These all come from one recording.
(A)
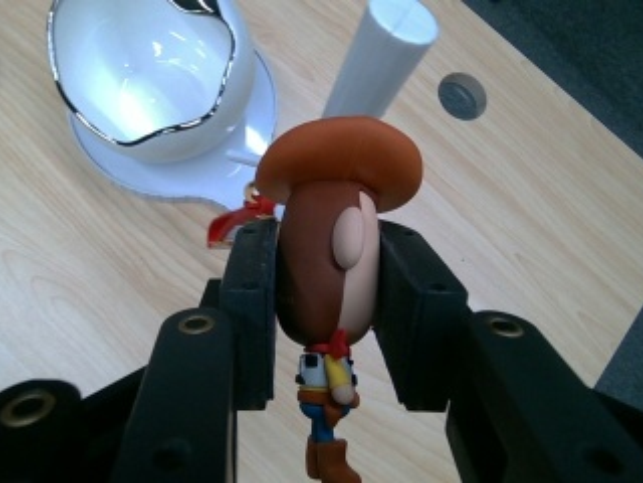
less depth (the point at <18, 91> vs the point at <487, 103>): point at <18, 91>
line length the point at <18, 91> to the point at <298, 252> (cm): 36
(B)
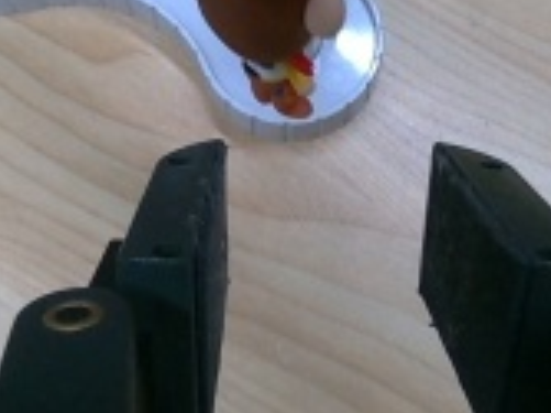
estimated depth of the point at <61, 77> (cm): 23
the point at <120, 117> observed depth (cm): 23
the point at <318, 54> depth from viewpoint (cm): 22
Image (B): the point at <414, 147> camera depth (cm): 23
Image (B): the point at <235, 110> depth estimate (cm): 22
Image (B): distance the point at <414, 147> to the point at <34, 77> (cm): 13
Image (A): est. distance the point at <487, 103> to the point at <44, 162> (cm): 39
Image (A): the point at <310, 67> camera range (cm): 39
